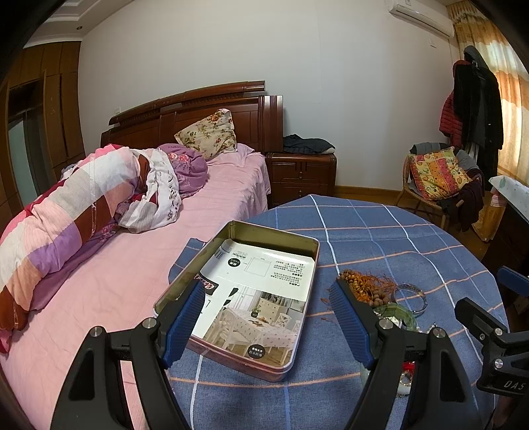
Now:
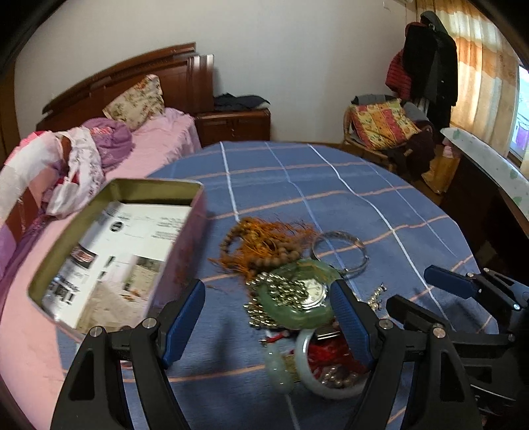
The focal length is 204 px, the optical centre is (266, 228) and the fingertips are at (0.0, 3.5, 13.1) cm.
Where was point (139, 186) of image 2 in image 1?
[253, 230]
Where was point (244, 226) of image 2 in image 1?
[349, 277]
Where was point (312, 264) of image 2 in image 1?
[396, 306]
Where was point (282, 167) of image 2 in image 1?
[366, 226]
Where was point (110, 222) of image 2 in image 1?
[227, 257]
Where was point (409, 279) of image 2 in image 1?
[452, 320]
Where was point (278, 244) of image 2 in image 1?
[373, 292]
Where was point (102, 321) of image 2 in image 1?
[231, 340]
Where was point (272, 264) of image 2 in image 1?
[371, 306]
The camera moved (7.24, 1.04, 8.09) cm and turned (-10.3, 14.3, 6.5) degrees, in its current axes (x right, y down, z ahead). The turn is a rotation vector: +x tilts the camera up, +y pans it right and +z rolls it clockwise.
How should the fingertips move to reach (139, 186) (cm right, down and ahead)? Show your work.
Same point in image 1: (253, 230)
Lens distortion: too large to triangulate
Estimated depth ≈ 23.1 cm
Right of the camera ≈ -17.0 cm
Down from the camera ≈ -5.7 cm
From the fingertips = (right, down, depth) − fingertips = (-17.0, -5.7, 23.1) − (0.0, 3.5, 13.1) = (-17.0, -9.2, 10.0) cm
Between the fingers? no
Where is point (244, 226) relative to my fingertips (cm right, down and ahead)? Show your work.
Same point in image 1: (349, 277)
Lens distortion: too large to triangulate
Estimated depth ≈ 20.9 cm
Right of the camera = (x − centre x) × depth ÷ focal length = (244 − 266) × 20.9 ÷ 204 = -2.3 cm
Down from the camera = (y − centre y) × depth ÷ focal length = (226 − 228) × 20.9 ÷ 204 = -0.2 cm
From the fingertips = (right, down, depth) − fingertips = (-2.3, -0.2, 20.9) − (0.0, 3.5, 13.1) = (-2.3, -3.7, 7.8) cm
Between the fingers? no
